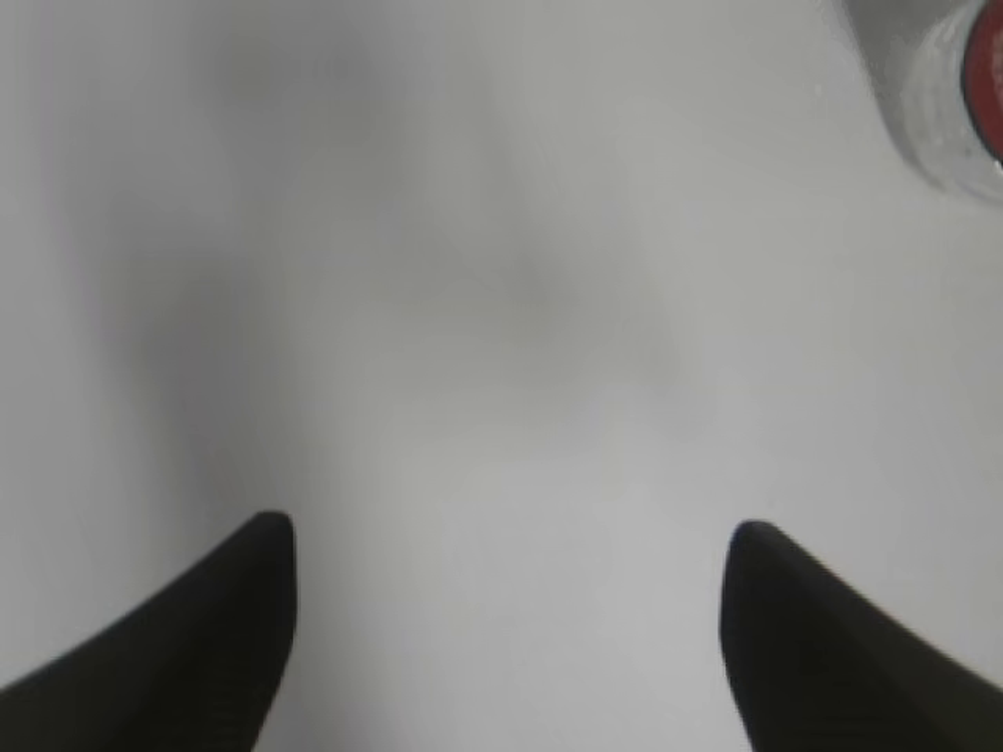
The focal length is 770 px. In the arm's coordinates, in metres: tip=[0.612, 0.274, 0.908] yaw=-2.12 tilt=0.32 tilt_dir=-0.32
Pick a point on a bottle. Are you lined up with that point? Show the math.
Bottle: at (956, 86)
Spot straight below the gripper: (537, 432)
Offset right in the image ≈ 0.113 m
Offset up in the image ≈ 0.099 m
Image right, in the arm's axes = (cos(yaw), sin(yaw)) = (cos(-2.12), sin(-2.12)) = (-0.522, -0.853)
Image up, in the arm's axes = (-sin(yaw), cos(yaw)) = (0.853, -0.522)
Move = offset right · image right + offset up · image up = 0.113 · (-0.522, -0.853) + 0.099 · (0.853, -0.522) = (0.025, -0.148) m
New position = tip + move = (0.612, 0.274) + (0.025, -0.148) = (0.637, 0.126) m
Distance to move = √(0.025² + (-0.148)²) = 0.150 m
Lined up (within 0.02 m)? 0.150 ≥ 0.02, so no
